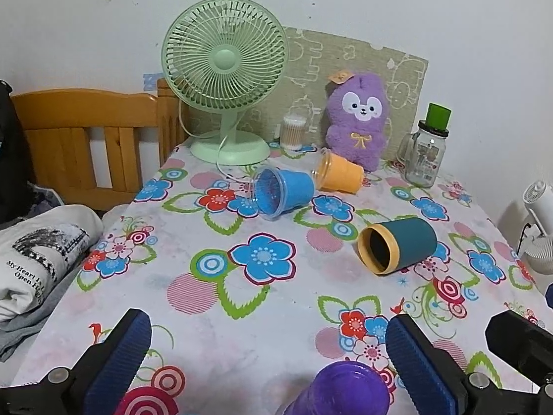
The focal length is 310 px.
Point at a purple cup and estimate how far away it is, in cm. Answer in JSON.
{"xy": [333, 414], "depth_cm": 15.0}
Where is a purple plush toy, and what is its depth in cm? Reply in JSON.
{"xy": [358, 119], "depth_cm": 60.2}
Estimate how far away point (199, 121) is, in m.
0.718
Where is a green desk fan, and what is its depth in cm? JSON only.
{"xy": [226, 80], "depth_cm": 46.4}
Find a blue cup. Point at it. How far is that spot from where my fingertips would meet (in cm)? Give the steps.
Where the fingertips would meet: at (265, 306), depth ≈ 13.1 cm
Blue cup: at (282, 192), depth ≈ 41.5 cm
Forward = object depth - fingertip depth = 41.5 - 13.1 = 28.4 cm
Right of the fingertips ≈ 2.3 cm
Down from the fingertips ≈ -8.1 cm
Distance = √(forward² + right² + down²) = √(28.4² + 2.3² + (-8.1)²) = 29.6 cm
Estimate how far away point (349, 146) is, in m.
0.621
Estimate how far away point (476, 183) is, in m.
0.750
